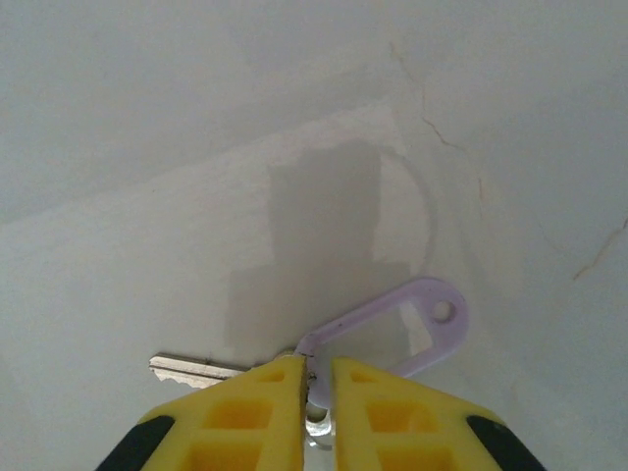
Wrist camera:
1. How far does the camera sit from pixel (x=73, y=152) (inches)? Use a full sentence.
The distance between the lens and pixel (x=73, y=152) is 3.9 in.
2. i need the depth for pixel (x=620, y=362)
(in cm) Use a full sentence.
Pixel (x=620, y=362) appears at a camera distance of 10.3 cm.
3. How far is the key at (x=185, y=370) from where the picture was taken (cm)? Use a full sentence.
Relative to the camera, the key at (x=185, y=370) sits at a depth of 10.6 cm.
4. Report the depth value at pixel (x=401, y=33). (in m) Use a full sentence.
Pixel (x=401, y=33) has a depth from the camera of 0.095 m.
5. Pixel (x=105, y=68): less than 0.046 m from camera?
no
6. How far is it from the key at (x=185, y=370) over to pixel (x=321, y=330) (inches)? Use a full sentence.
The vector from the key at (x=185, y=370) to pixel (x=321, y=330) has a length of 1.5 in.
